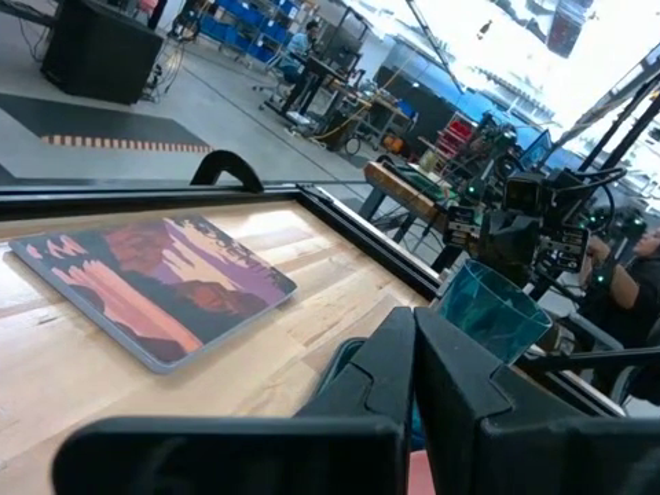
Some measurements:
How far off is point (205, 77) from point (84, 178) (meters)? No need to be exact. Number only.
3.6

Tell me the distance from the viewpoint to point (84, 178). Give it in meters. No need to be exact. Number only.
2.3

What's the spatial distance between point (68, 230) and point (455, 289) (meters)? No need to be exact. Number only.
0.3

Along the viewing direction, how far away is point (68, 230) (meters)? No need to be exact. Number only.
0.4

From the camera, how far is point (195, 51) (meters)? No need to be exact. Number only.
5.7

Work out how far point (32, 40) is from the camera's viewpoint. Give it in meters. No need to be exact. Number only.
3.6

